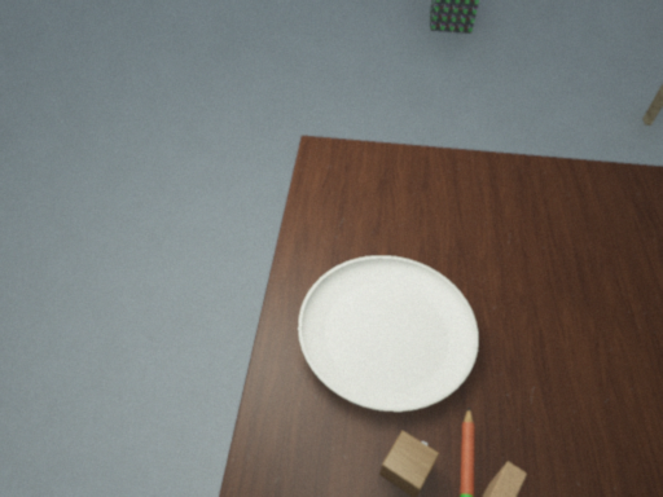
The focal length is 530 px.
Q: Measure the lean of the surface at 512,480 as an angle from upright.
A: 90°
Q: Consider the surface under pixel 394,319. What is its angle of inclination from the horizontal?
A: 0°
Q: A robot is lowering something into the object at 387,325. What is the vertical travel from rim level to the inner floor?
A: 2.2 centimetres
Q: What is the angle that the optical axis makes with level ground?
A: 50°
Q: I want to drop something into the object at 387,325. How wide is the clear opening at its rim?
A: 25.5 centimetres
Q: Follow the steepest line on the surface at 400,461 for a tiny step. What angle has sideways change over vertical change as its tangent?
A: 90°
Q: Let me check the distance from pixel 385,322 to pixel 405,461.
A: 22.2 centimetres
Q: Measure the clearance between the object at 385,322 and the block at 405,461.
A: 3.2 centimetres
